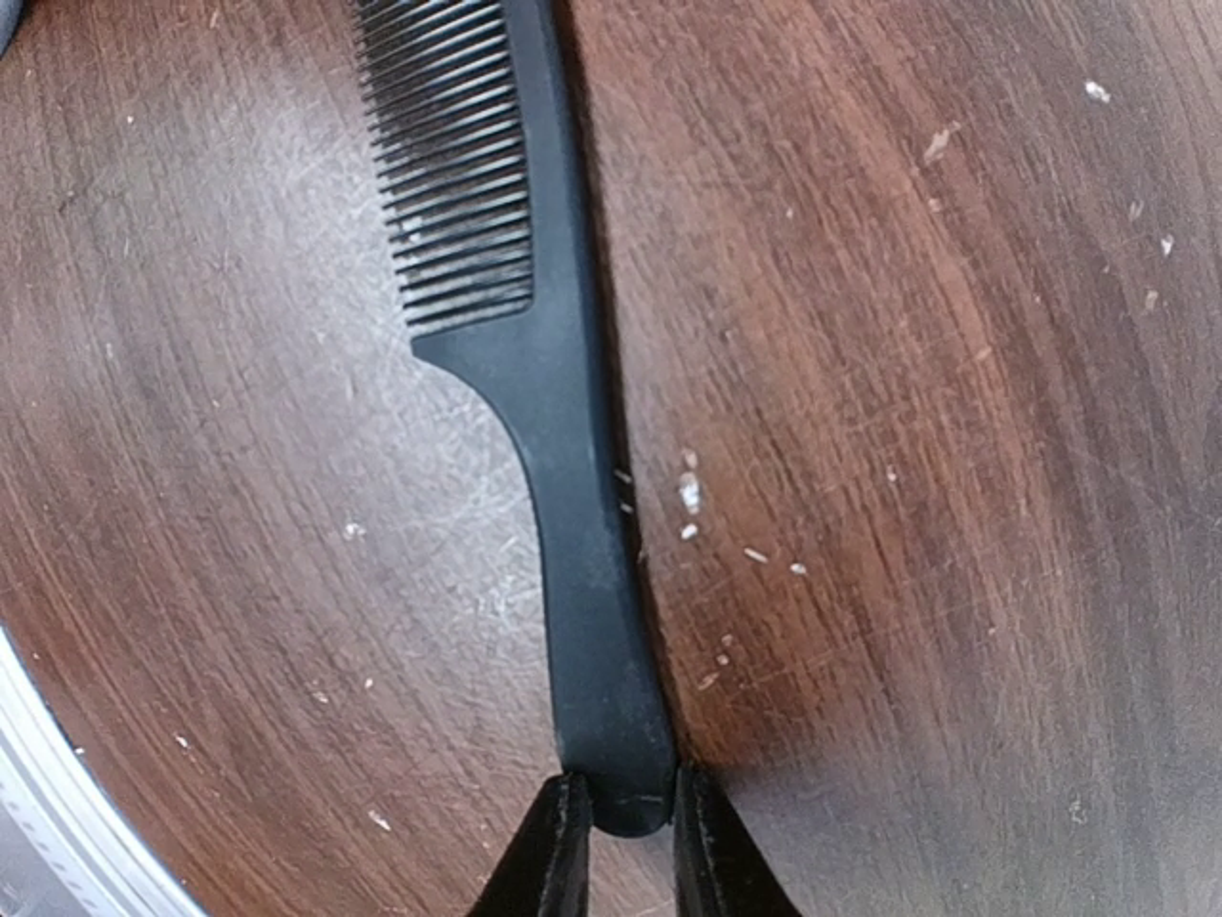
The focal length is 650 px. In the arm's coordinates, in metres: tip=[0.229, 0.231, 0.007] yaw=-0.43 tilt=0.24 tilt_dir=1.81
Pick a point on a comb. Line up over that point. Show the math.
Comb: pixel (547, 383)
Going straight down, the gripper lands at: (630, 801)
Gap right in the image ≈ -0.009 m
Gap up in the image ≈ 0.065 m
Image right, in the arm's axes = (cos(yaw), sin(yaw)) = (cos(-0.43), sin(-0.43)) = (0.909, -0.417)
Image up, in the arm's axes = (-sin(yaw), cos(yaw)) = (0.417, 0.909)
Move = gap right · image right + gap up · image up = -0.009 · (0.909, -0.417) + 0.065 · (0.417, 0.909) = (0.019, 0.063) m
Target = tip + move = (0.229, 0.231) + (0.019, 0.063) = (0.248, 0.294) m
Length of the move = √(0.019² + 0.063²) = 0.066 m
Lined up before the move (within 0.02 m)? 0.066 ≥ 0.02, so no
